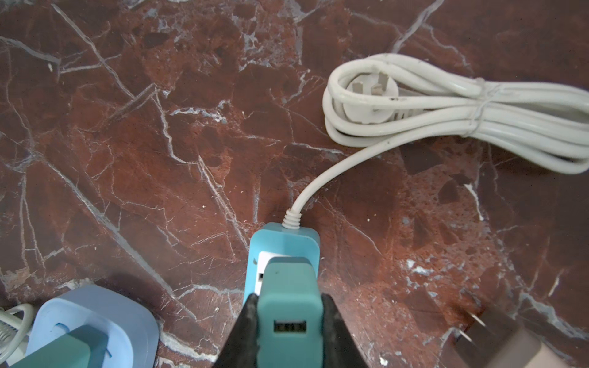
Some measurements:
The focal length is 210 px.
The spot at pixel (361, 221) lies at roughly 6.5in from the camera.
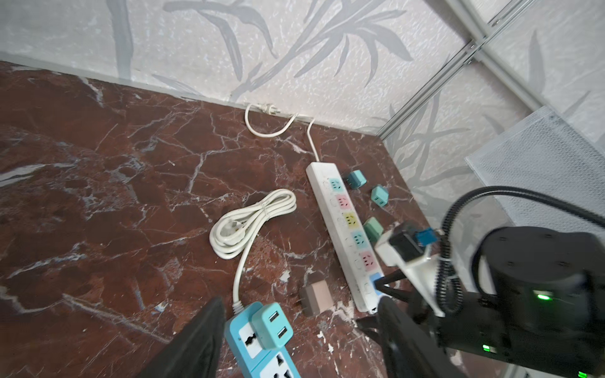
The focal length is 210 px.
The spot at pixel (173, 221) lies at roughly 12.2in from the camera.
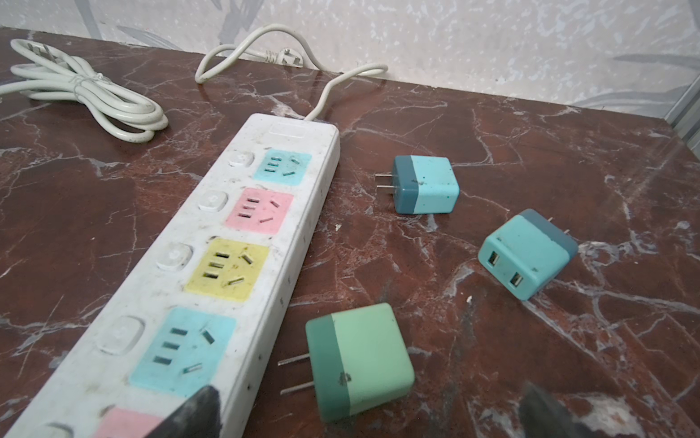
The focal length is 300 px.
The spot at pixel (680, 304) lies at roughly 7.4in from the camera.
